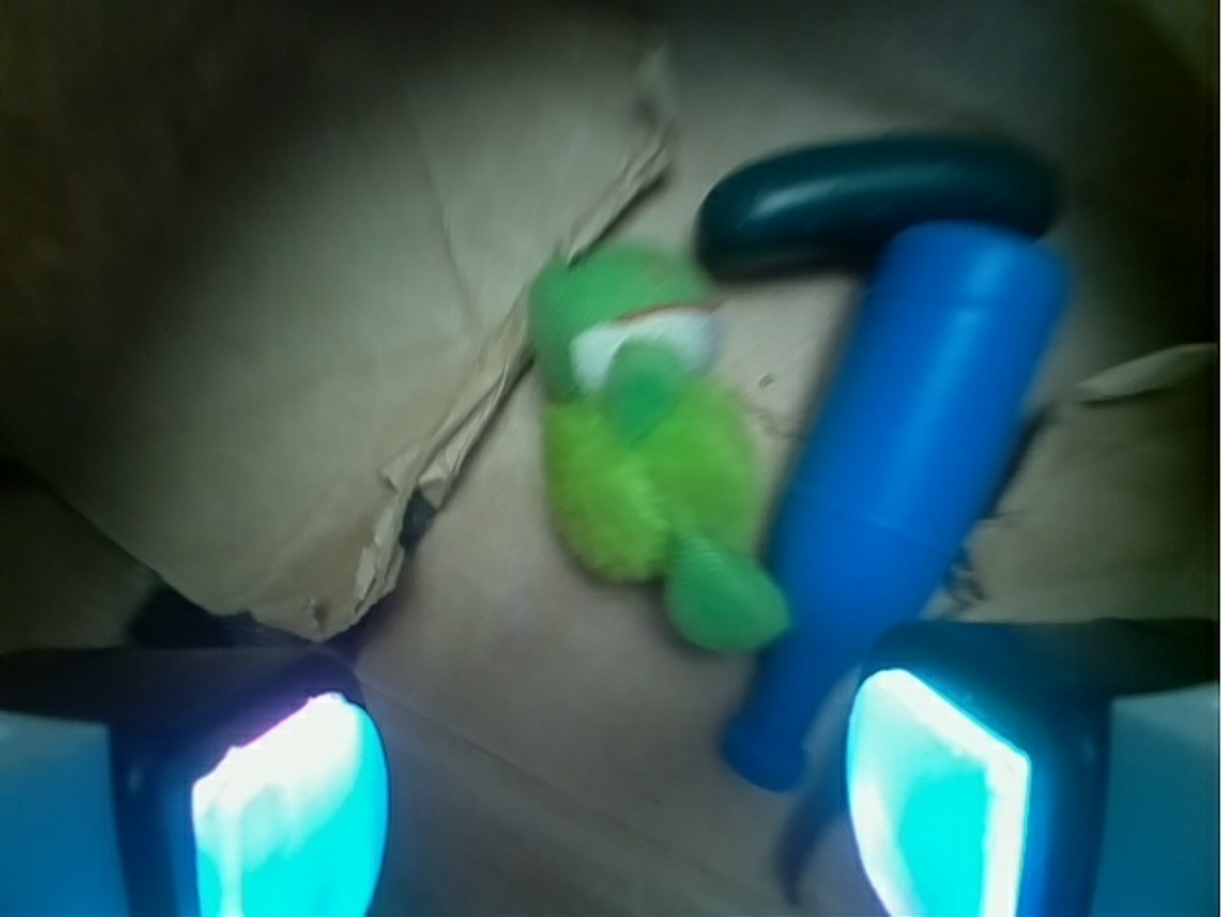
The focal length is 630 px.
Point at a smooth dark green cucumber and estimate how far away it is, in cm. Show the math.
Pixel: (816, 205)
Edge pixels: (698, 223), (1052, 175)
Span in pixels = √((1052 - 698)² + (223 - 175)²) = 357 px
Real span ≈ 7.0 cm
Distance from the camera = focal length · real span / span in pixels = 630 · 7.0 / 357 = 12.4 cm
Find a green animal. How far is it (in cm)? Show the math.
Pixel: (655, 488)
Edge pixels: (595, 251), (693, 642)
Span in pixels = √((693 - 595)² + (642 - 251)²) = 403 px
Real span ≈ 6.8 cm
Distance from the camera = focal length · real span / span in pixels = 630 · 6.8 / 403 = 10.6 cm
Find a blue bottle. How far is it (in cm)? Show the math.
Pixel: (909, 444)
Edge pixels: (771, 788), (996, 228)
Span in pixels = √((996 - 771)² + (788 - 228)²) = 604 px
Real span ≈ 10.8 cm
Distance from the camera = focal length · real span / span in pixels = 630 · 10.8 / 604 = 11.3 cm
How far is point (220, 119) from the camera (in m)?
0.14
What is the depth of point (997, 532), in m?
0.13
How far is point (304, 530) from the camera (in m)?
0.13
